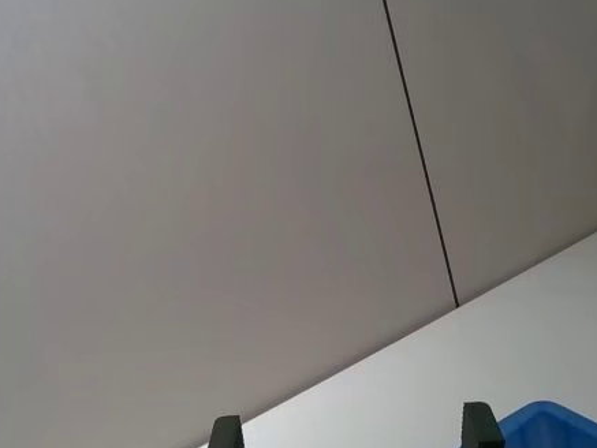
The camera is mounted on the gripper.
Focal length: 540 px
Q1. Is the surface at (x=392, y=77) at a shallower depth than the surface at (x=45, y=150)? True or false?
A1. false

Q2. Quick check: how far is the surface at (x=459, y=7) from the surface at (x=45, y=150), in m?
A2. 0.443 meters

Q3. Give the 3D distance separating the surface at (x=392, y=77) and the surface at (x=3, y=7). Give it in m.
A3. 0.354 meters

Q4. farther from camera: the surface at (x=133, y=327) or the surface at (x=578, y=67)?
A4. the surface at (x=578, y=67)

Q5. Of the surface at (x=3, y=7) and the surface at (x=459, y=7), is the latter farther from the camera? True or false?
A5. true

